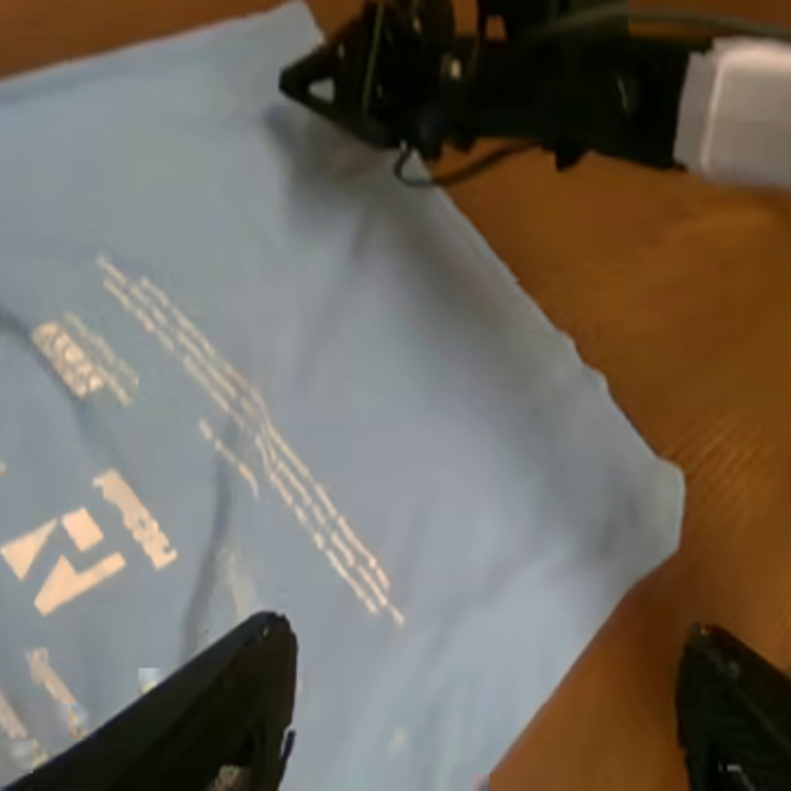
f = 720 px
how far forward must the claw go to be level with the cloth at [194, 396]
Approx. 0.289 m.

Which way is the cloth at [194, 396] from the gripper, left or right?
Left.

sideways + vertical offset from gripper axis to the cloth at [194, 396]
Left by 0.169 m, then down by 0.103 m.

